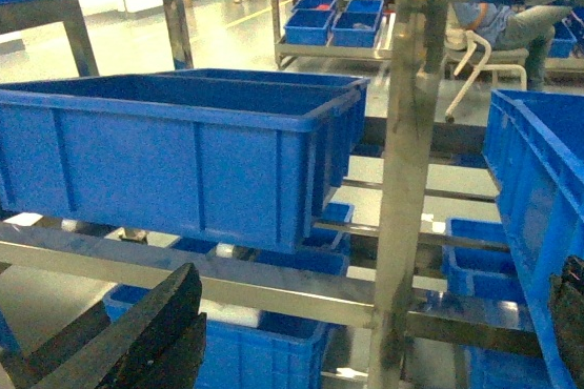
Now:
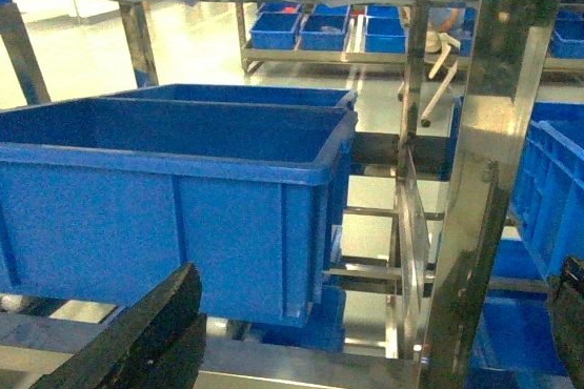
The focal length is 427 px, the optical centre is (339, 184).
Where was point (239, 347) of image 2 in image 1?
[240, 264]
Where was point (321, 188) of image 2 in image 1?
[310, 136]
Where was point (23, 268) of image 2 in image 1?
[79, 198]
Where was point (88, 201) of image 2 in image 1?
[130, 143]
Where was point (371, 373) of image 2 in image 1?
[342, 287]
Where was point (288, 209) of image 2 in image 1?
[282, 152]
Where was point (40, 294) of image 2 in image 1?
[90, 220]
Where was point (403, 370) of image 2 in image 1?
[366, 286]
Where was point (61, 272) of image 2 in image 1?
[106, 202]
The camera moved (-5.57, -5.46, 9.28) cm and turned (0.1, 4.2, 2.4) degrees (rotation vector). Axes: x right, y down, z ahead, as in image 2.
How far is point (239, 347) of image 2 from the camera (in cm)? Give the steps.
Same point in image 1: (240, 264)
Lens distortion: small
Without the rotation = (240, 264) rotated by (-0.1, -4.2, -2.4) degrees = (210, 271)
Shift in y = 271 - 347 = -76 px
Pixels from centre = 271 - 184 = 87 px
Depth = (focal length · move down - pixels from centre · move ahead) / shift = (427 · (-5.46) - 87 · 9.28) / (-76) = (-2331.42 - 807.36) / (-76) = -3138.78 / (-76) = 41.3 cm
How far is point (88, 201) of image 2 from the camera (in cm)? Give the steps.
Same point in image 1: (130, 143)
Lens distortion: small
Without the rotation = (130, 143) rotated by (-0.1, -4.2, -2.4) degrees = (88, 152)
Shift in y = 152 - 201 = -49 px
Pixels from centre = 152 - 184 = -32 px
Depth = (focal length · move down - pixels from centre · move ahead) / shift = (427 · (-5.46) - (-32) · 9.28) / (-49) = (-2331.42 - (-296.96)) / (-49) = -2034.46 / (-49) = 41.5 cm
